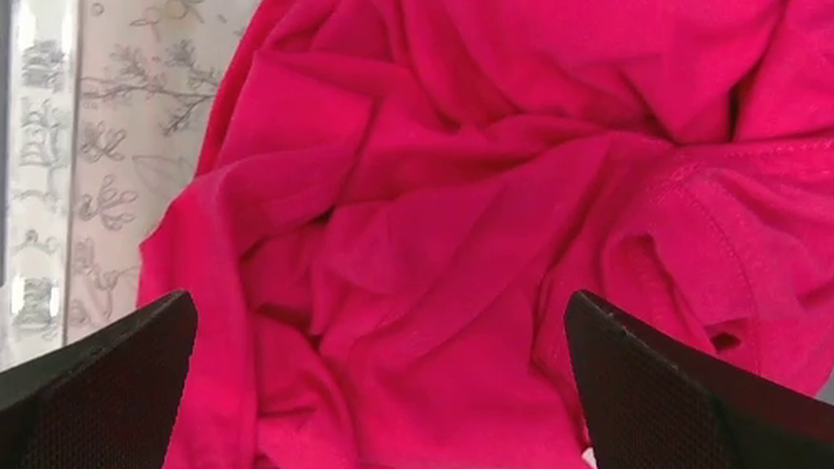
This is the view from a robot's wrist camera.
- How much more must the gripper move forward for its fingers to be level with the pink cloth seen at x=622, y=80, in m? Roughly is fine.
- 0.08 metres.
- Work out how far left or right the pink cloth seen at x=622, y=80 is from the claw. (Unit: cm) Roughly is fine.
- 7 centimetres right.
